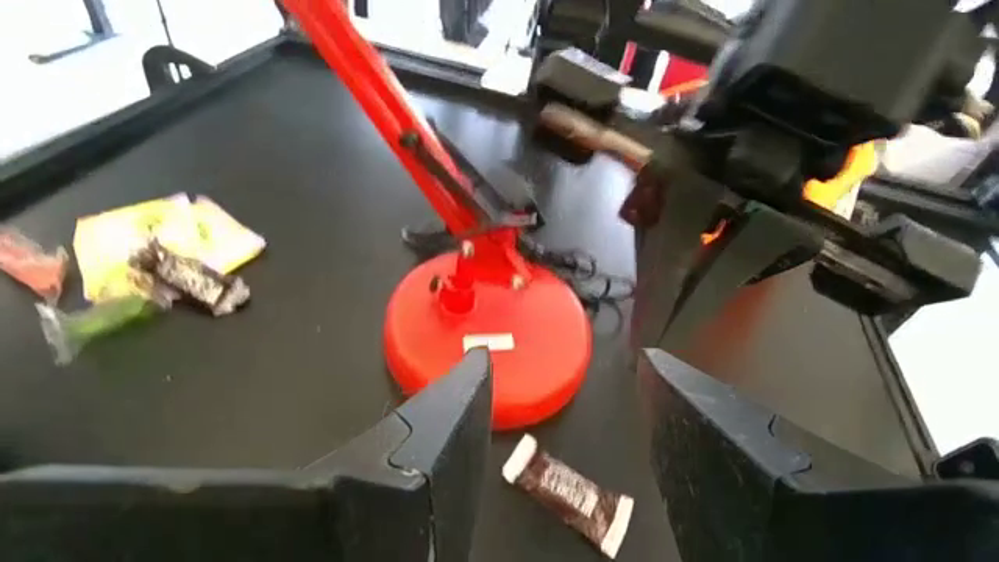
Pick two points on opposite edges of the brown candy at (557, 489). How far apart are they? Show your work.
Real size ≈ 7.9 cm
Opposite edges: (508, 459), (627, 532)
Size in the image = √((627 - 508)² + (532 - 459)²) = 140 px
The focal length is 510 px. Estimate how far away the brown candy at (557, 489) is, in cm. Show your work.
Distance from the camera = focal length · real size / size in the image = 510 · 7.9 / 140 = 28.8 cm
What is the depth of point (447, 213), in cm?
30.0
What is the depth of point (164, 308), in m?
0.34
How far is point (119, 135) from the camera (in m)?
0.48
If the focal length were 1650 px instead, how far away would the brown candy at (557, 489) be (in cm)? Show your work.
Distance from the camera = focal length · real size / size in the image = 1650 · 7.9 / 140 = 93.1 cm
